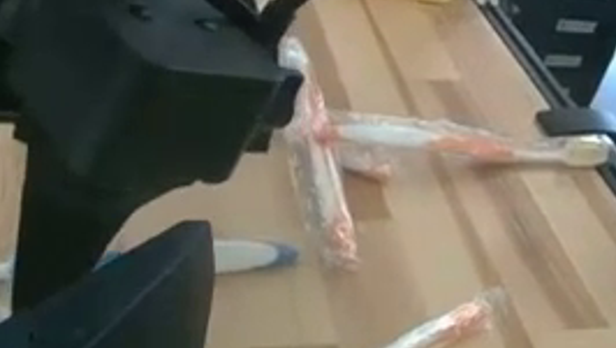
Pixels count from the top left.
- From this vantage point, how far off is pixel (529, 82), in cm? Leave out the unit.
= 51.6
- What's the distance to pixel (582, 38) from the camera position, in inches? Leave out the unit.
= 29.8
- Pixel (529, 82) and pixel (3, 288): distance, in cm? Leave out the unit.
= 36.1
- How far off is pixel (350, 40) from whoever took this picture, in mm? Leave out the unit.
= 522
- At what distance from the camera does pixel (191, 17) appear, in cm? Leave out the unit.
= 18.0
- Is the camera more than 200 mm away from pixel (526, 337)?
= yes
